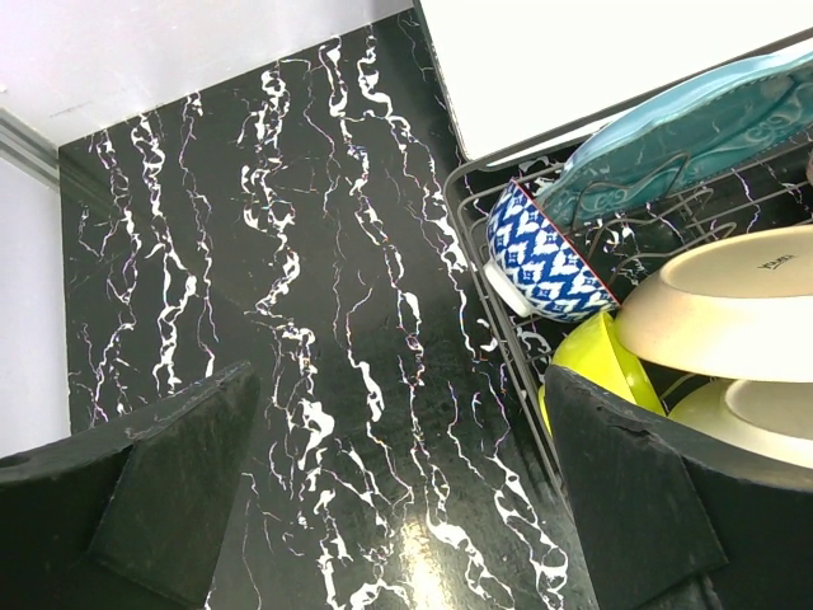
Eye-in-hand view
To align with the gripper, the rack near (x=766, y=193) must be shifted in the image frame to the left.
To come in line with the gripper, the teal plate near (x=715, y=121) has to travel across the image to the left.
